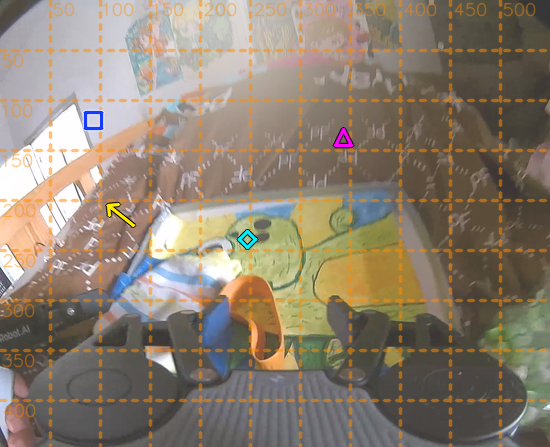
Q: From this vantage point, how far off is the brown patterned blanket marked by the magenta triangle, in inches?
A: 15.3 in
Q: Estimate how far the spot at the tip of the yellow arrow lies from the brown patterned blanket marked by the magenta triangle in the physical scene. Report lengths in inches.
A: 17.5 in
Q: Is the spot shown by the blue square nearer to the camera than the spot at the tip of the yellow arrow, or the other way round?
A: the spot at the tip of the yellow arrow
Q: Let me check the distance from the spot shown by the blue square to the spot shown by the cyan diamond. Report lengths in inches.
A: 52.1 in
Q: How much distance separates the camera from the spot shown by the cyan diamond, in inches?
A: 13.5 in
